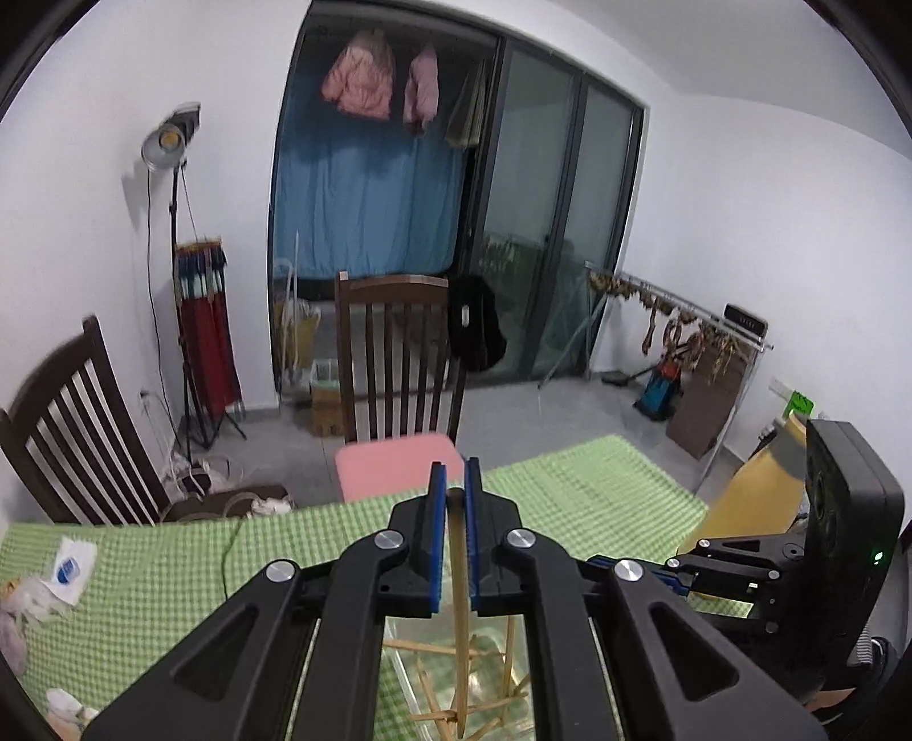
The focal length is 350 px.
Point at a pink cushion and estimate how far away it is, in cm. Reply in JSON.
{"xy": [394, 464], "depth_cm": 102.6}
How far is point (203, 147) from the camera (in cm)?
87.9
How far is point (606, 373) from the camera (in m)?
2.893
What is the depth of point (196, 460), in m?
1.375
